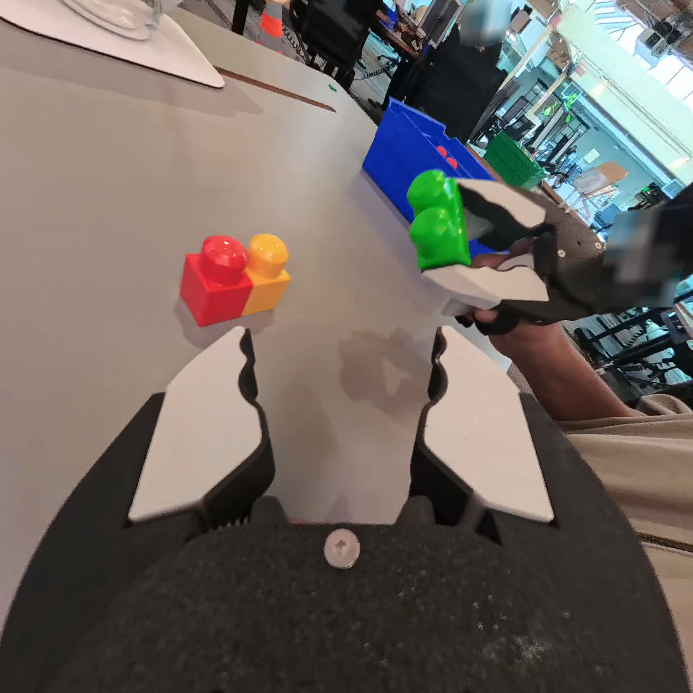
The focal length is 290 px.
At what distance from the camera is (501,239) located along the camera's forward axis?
0.25 metres

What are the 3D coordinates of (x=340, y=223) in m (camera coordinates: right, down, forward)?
(-0.008, -0.158, 0.374)

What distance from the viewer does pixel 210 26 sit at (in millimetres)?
487

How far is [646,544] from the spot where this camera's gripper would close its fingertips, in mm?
282

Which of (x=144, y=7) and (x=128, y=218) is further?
(x=144, y=7)

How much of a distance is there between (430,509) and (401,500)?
17.5cm

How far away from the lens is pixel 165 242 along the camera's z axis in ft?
0.73

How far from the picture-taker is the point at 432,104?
1949 mm

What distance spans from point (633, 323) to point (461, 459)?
4.41 metres

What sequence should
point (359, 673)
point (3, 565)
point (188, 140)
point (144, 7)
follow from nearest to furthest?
point (359, 673) → point (3, 565) → point (188, 140) → point (144, 7)

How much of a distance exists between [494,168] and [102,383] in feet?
6.25

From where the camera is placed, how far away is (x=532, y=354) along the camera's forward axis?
31.0cm

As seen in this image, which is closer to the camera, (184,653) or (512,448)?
(184,653)

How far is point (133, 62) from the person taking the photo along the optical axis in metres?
0.32

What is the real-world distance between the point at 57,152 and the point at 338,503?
32.1 cm

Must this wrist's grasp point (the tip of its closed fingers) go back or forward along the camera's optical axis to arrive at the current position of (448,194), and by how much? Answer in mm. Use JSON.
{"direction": "forward", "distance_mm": 50}

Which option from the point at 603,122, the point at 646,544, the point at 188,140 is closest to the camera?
the point at 646,544

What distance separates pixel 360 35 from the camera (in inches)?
89.35

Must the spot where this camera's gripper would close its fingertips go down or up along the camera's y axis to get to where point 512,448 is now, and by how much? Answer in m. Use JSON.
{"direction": "down", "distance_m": 0.034}

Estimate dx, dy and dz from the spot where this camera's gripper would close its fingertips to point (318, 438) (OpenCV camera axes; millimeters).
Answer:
(-19, 74, 60)

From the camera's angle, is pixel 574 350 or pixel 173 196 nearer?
pixel 173 196

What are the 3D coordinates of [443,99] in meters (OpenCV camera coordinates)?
(0.625, -1.599, 1.882)

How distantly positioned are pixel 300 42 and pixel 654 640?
4149 millimetres

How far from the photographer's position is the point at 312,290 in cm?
28.1

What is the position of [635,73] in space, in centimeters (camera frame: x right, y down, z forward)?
(452.0, -427.7, 455.4)

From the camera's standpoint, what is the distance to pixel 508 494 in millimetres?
61

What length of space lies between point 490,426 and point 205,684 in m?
0.07
